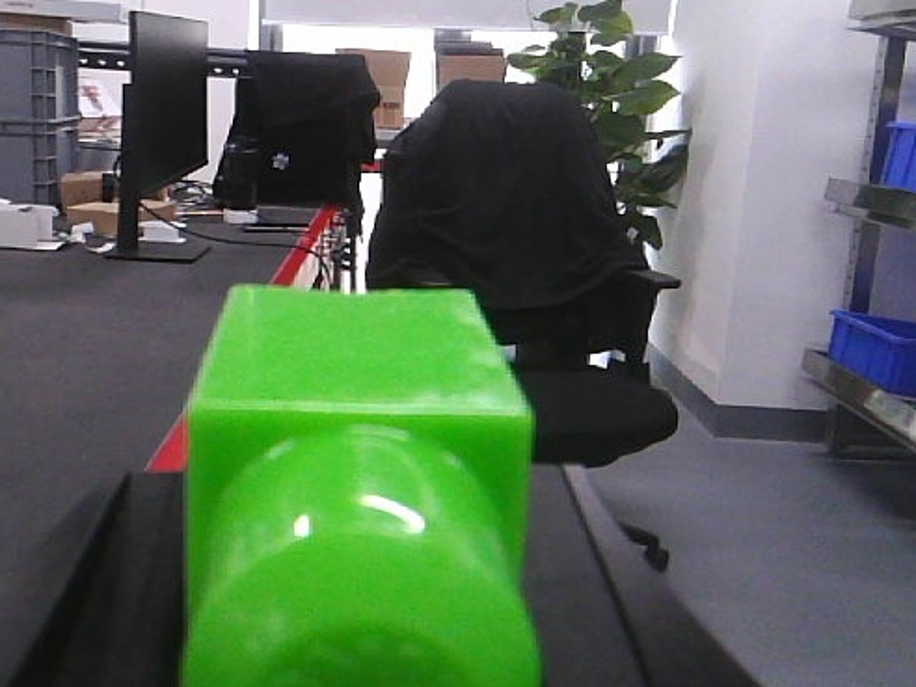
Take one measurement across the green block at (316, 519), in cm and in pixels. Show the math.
True size ≈ 3.2 cm
Edges: (185, 519), (527, 519)
Apparent size = 527 − 185 = 342 px
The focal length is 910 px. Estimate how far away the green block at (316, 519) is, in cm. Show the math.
Distance = focal length × true size / apparent size = 910 × 3.2 / 342 = 8.5 cm
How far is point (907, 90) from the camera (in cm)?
261.6
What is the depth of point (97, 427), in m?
0.867
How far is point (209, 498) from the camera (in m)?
0.084
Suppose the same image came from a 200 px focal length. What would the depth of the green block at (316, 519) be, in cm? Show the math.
Distance = focal length × true size / apparent size = 200 × 3.2 / 342 = 1.9 cm
